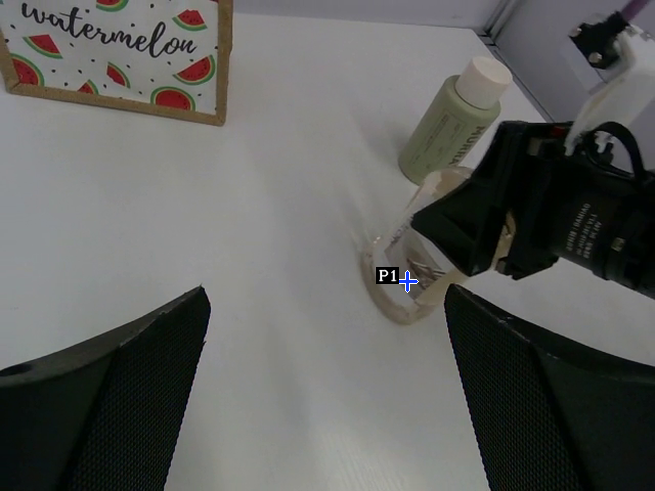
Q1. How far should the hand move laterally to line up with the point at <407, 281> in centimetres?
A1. 6.9 cm to the right

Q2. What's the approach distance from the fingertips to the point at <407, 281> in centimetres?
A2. About 11.7 cm

